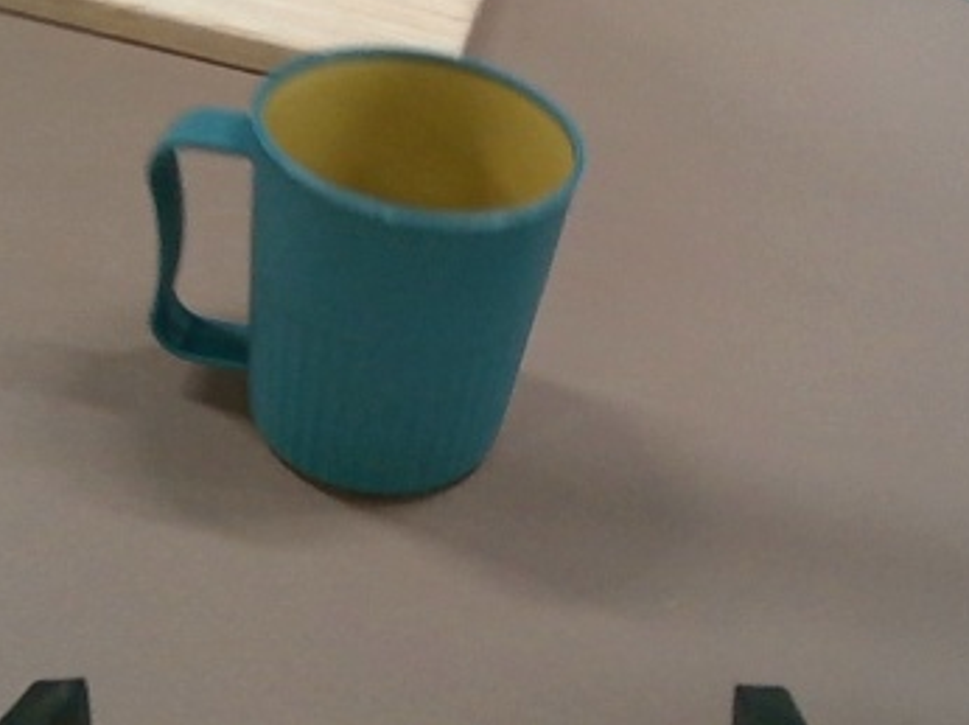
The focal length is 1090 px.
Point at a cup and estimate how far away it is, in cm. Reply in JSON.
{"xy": [401, 314], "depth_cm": 25.7}
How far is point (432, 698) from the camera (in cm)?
25.6
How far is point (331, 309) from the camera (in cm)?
25.8
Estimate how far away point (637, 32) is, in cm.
57.0
